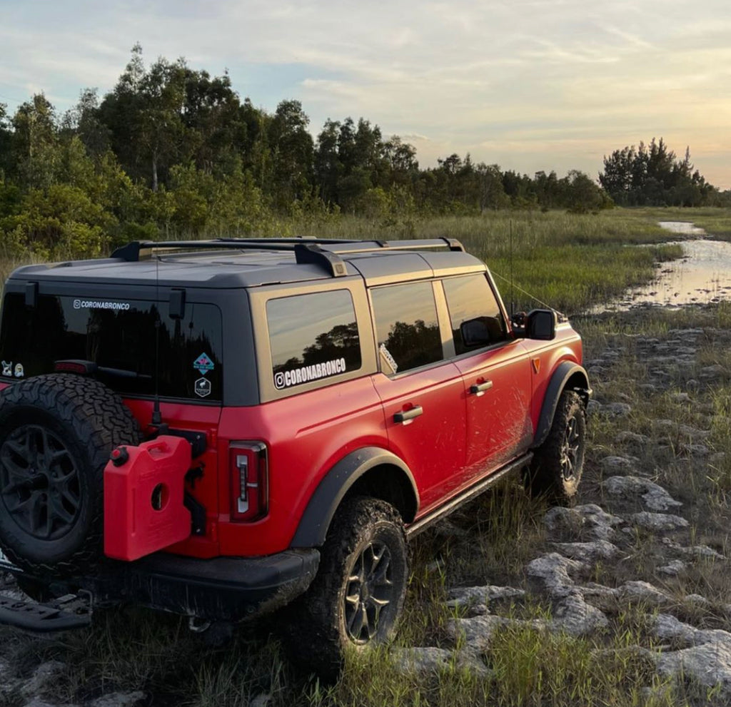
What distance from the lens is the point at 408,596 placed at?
13.5 feet

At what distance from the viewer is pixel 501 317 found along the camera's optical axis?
4.92 meters

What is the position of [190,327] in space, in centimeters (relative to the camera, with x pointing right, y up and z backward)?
(-67, 10, -307)

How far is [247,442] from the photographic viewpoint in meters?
2.87

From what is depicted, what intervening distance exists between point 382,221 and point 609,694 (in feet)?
80.1

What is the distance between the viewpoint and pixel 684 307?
15.4 m

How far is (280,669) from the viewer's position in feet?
11.0

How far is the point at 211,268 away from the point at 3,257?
12409 mm

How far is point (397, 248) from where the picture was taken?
4.25 m

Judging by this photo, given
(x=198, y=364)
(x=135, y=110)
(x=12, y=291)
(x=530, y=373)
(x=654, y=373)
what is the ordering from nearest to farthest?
(x=198, y=364)
(x=12, y=291)
(x=530, y=373)
(x=654, y=373)
(x=135, y=110)

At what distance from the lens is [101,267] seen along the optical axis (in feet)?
11.9

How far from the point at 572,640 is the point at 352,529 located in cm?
112

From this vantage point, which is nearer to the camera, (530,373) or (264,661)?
(264,661)

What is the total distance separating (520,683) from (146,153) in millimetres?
43039

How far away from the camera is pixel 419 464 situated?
3.86m

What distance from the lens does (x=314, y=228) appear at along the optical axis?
921 inches

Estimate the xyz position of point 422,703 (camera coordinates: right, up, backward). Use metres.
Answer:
(0.22, -1.35, -3.06)

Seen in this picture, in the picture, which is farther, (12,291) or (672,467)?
(672,467)

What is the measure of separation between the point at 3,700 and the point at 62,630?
1.61 feet

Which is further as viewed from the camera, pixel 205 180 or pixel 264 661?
pixel 205 180

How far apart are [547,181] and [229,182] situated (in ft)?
148

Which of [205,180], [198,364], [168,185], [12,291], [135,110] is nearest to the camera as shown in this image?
[198,364]

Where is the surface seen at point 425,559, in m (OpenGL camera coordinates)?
(0.35, -1.21, -4.67)
